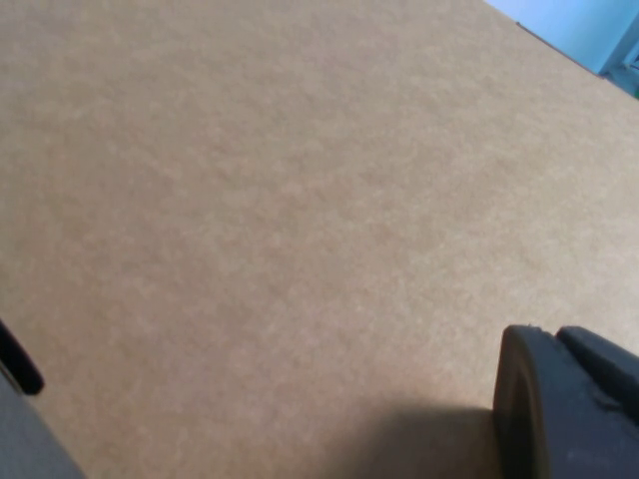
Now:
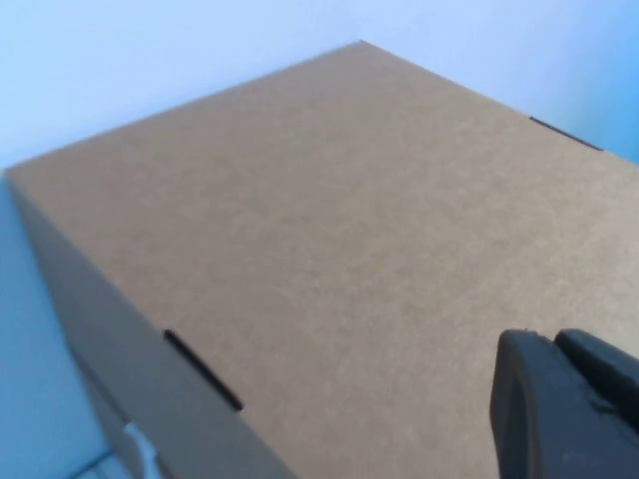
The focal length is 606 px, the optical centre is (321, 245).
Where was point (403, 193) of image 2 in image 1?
[366, 68]
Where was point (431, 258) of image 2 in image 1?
[412, 165]
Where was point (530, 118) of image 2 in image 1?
[517, 24]
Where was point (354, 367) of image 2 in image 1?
[293, 322]
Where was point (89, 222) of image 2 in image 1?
out of view
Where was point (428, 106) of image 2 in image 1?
out of view
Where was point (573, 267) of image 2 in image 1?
[601, 213]
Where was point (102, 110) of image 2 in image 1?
out of view
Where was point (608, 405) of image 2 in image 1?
on the gripper
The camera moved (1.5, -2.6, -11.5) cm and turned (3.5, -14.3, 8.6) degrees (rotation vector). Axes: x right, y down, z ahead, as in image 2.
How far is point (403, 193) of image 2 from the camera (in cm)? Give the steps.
Match in image 1: (366, 68)
Lens distortion: small
Without the rotation = (366, 68) rotated by (-3.5, 14.3, -8.6) degrees = (496, 84)
Parallax in y = 84 − 193 = -109 px
Pixels from centre = 84 − 245 = -161 px
Depth = (focal length × move down − pixels from centre × move ahead) / parallax = (606 × (-2.6) − (-161) × (-11.5)) / (-109) = (-1575.6 − 1851.5) / (-109) = -3427.1 / (-109) = 31.4 cm
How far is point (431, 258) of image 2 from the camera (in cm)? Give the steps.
Match in image 1: (412, 165)
Lens distortion: small
Without the rotation = (412, 165) rotated by (-3.5, 14.3, -8.6) degrees = (563, 173)
Parallax in x = 563 − 431 = 132 px
Pixels from centre = 563 − 321 = 242 px
Depth = (focal length × move right − pixels from centre × move ahead) / parallax = (606 × 1.5 − 242 × (-11.5)) / 132 = (909 − (-2783)) / 132 = 3692 / 132 = 28.0 cm
